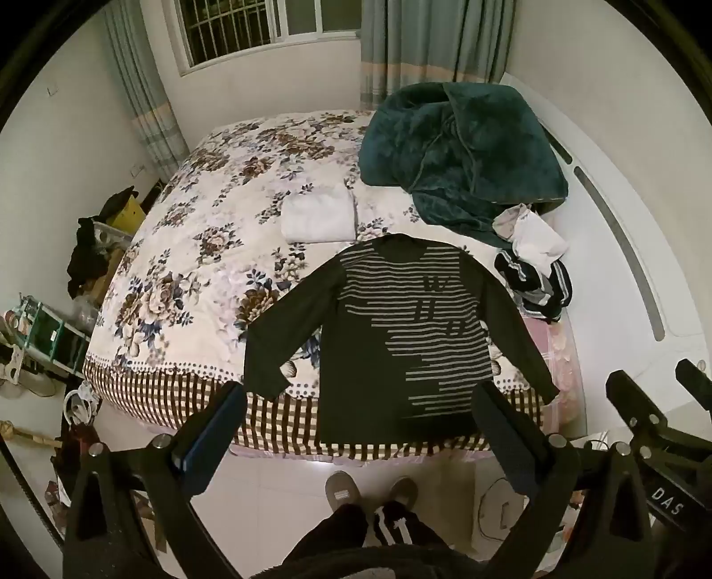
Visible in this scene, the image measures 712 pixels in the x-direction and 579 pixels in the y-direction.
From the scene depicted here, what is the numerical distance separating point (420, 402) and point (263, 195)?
0.754 m

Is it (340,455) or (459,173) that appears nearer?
(340,455)

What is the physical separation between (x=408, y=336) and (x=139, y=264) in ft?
2.863

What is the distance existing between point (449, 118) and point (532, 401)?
87.8cm

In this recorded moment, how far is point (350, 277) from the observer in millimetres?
644

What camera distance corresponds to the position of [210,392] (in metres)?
0.507

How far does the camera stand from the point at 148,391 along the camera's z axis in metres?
0.497

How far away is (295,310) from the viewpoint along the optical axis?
0.591 meters

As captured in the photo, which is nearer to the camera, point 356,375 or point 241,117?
point 356,375

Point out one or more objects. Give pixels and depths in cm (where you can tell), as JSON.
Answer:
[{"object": "dark green blanket", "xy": [454, 161], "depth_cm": 74.7}, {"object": "floral bed", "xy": [200, 250], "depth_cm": 70.3}, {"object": "white headboard", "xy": [623, 232]}, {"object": "folded white garment", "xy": [318, 218], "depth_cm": 68.7}]

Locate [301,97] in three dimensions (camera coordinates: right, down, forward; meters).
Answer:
(-0.299, -1.127, 1.170)

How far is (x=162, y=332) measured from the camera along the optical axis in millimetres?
574

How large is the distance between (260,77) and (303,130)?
1.863ft

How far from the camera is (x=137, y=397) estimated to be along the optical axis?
1.613ft

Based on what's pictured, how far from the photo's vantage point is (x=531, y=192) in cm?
62.4

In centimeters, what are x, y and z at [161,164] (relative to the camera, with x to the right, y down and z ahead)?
(-136.0, -96.3, 136.6)

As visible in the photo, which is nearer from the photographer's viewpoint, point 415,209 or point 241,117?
point 415,209

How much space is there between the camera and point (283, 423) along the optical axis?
1.599 ft
